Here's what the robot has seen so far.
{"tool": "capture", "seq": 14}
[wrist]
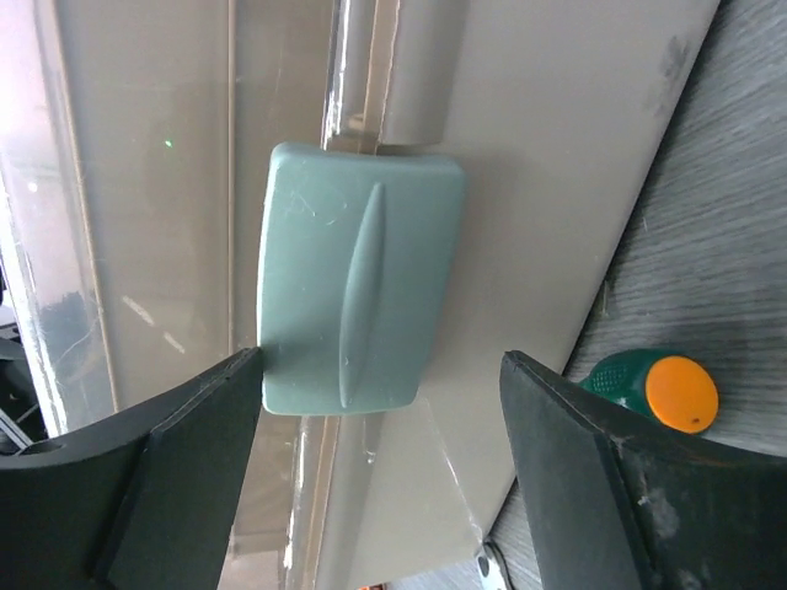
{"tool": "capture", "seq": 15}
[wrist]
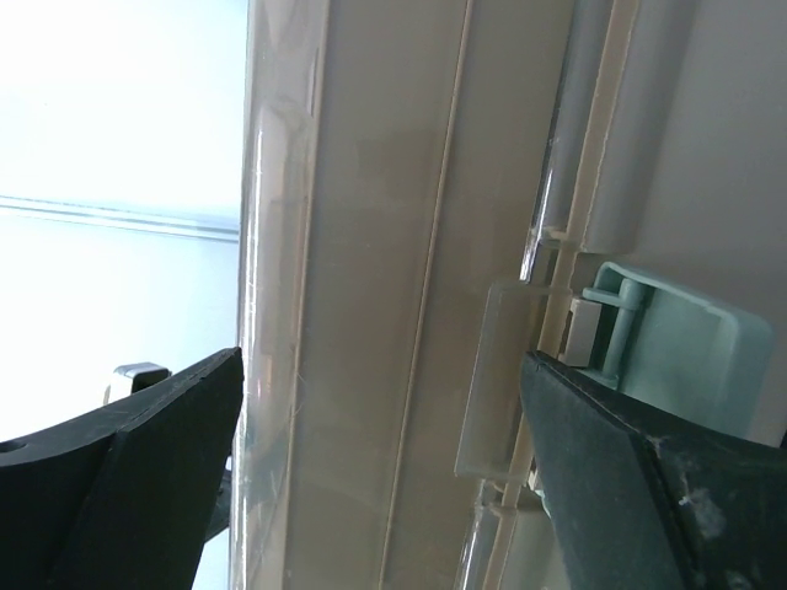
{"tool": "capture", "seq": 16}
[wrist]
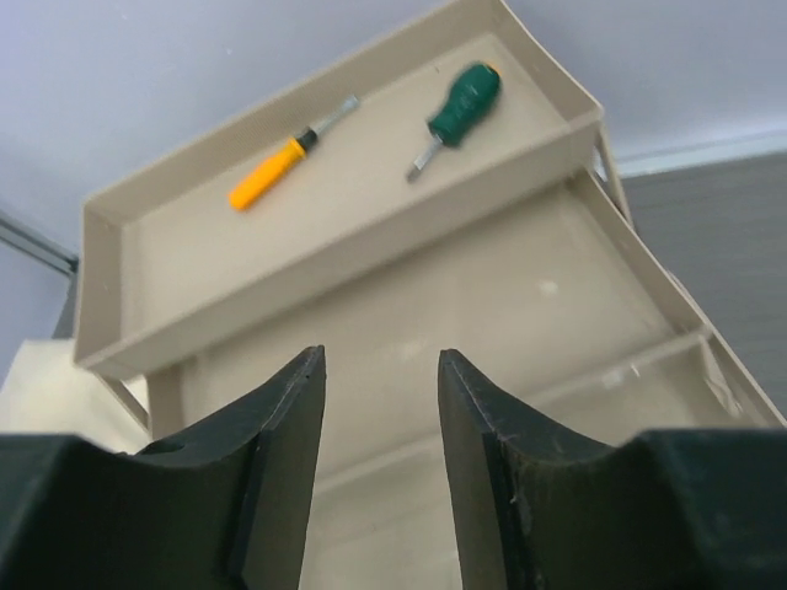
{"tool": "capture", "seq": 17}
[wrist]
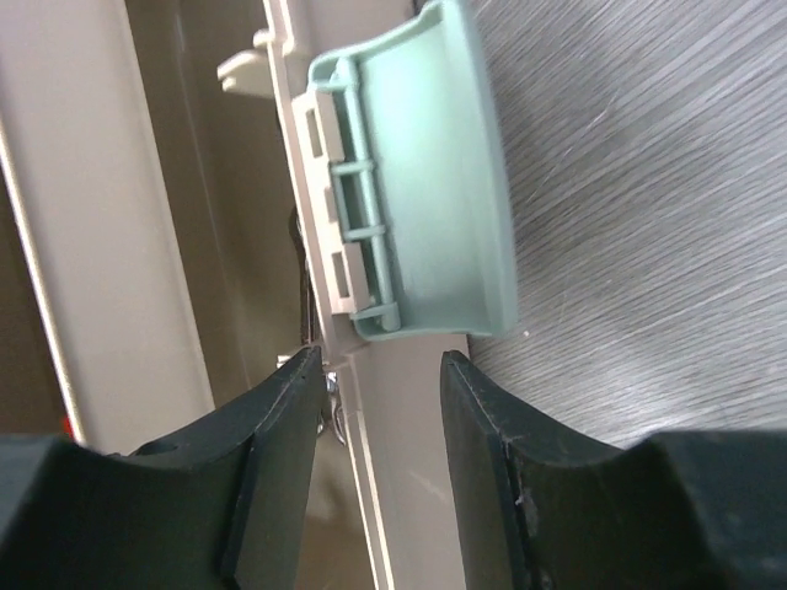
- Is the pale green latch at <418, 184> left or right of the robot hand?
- Right.
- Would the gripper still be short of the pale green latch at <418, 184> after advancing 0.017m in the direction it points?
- Yes.
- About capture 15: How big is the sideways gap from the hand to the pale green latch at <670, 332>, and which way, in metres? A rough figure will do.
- Right by 0.07m.
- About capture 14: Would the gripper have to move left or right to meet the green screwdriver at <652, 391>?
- Right.
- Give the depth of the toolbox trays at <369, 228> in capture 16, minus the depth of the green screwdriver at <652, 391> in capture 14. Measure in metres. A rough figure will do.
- 0.16m.
